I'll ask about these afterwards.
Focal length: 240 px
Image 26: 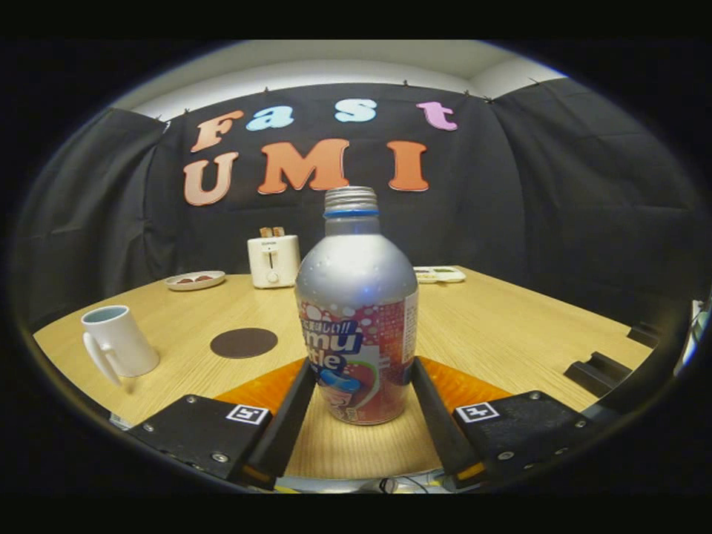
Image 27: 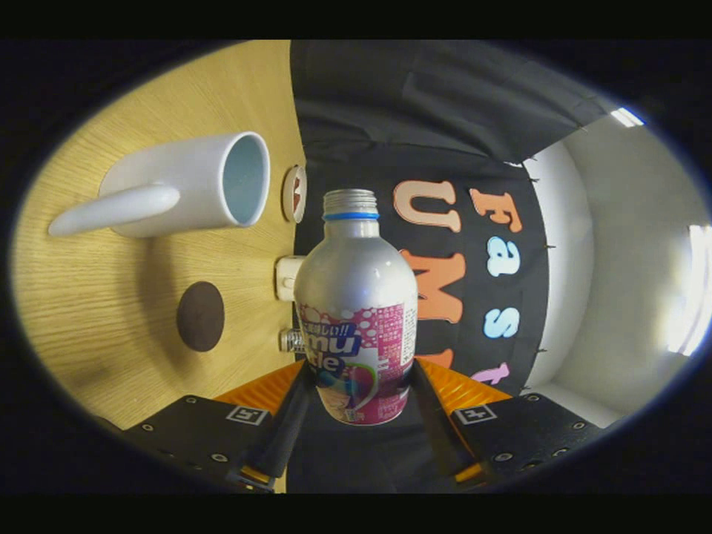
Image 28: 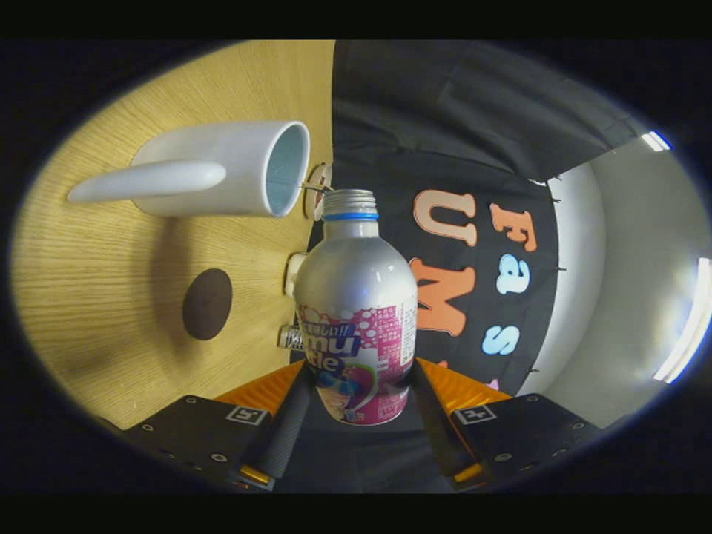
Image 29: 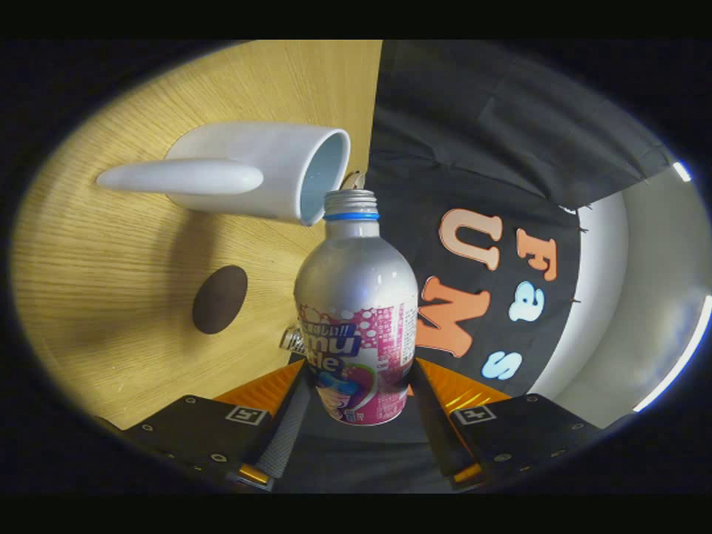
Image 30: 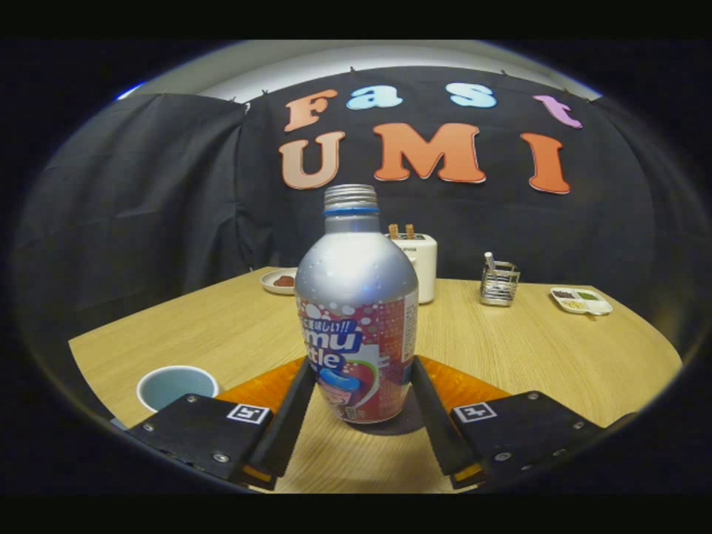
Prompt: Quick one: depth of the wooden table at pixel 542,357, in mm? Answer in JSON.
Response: {"estimate_mm": 281}

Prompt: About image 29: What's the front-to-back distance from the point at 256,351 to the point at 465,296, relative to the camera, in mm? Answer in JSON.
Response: {"estimate_mm": 372}

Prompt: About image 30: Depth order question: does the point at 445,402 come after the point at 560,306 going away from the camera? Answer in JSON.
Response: {"estimate": false}

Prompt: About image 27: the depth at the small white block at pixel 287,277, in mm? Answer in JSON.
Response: {"estimate_mm": 583}

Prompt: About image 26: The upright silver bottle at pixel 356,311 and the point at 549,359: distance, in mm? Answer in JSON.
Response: {"estimate_mm": 273}

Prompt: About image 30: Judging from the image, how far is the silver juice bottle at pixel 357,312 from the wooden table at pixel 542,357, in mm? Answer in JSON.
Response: {"estimate_mm": 379}

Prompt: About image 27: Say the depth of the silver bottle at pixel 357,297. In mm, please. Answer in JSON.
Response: {"estimate_mm": 102}

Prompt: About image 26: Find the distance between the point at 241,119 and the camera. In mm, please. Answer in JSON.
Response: {"estimate_mm": 753}

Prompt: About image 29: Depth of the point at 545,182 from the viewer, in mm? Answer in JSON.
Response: {"estimate_mm": 636}

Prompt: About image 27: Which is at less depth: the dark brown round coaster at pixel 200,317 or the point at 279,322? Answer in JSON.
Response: {"estimate": "dark brown round coaster at pixel 200,317"}

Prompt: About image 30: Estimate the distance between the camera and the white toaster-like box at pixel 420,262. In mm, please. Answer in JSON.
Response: {"estimate_mm": 497}

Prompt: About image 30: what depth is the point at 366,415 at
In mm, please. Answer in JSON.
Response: {"estimate_mm": 122}

